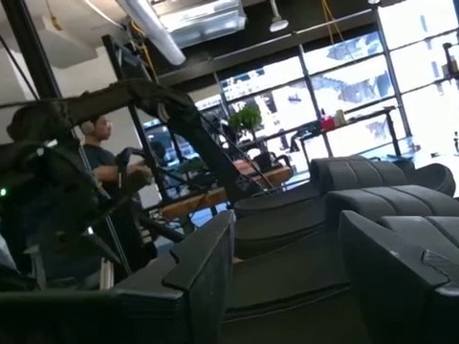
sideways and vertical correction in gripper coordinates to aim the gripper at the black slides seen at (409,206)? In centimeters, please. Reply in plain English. To line the gripper up with the black slides seen at (409,206) in its own frame, it should move 7.7 cm to the right and 3.1 cm down.
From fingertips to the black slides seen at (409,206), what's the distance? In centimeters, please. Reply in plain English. From the end effector fingertips to the black slides seen at (409,206) it is 11.1 cm.
